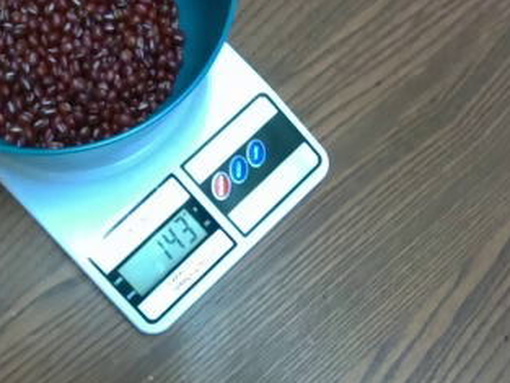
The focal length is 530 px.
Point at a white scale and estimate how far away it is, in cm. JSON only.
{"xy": [155, 206], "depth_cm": 29.8}
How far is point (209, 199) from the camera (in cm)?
30.3
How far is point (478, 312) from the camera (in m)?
0.326
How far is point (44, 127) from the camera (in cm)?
26.5
